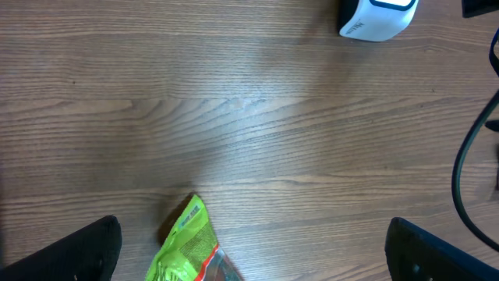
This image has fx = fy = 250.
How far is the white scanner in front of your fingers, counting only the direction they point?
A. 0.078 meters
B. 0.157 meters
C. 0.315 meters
C. 0.315 meters
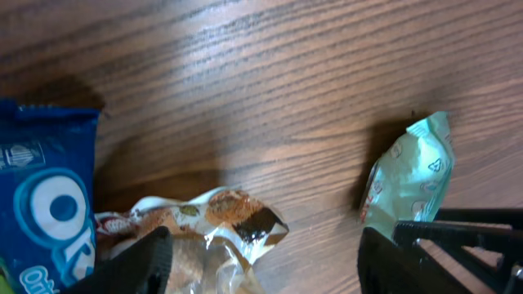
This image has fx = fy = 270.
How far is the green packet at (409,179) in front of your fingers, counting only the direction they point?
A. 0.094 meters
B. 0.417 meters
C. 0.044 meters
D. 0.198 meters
A. 0.094 meters
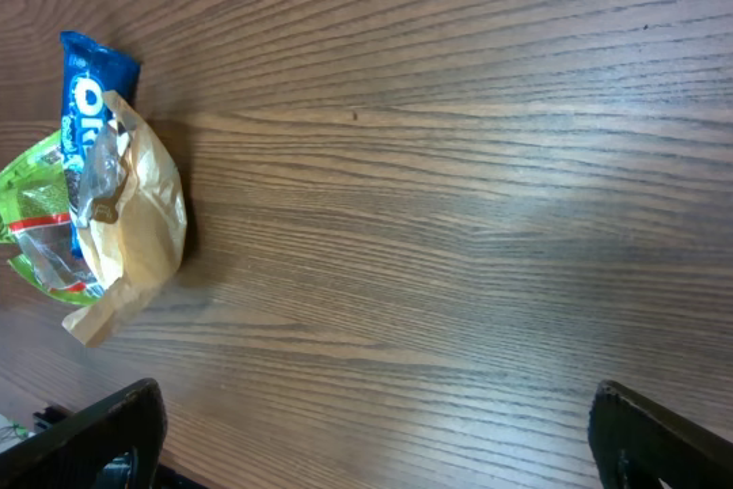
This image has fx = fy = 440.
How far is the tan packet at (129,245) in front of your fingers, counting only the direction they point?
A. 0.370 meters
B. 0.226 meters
B. 0.226 meters
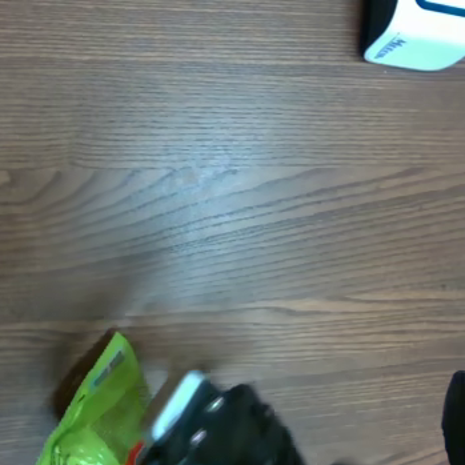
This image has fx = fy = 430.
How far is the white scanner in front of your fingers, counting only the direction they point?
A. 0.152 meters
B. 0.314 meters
B. 0.314 meters
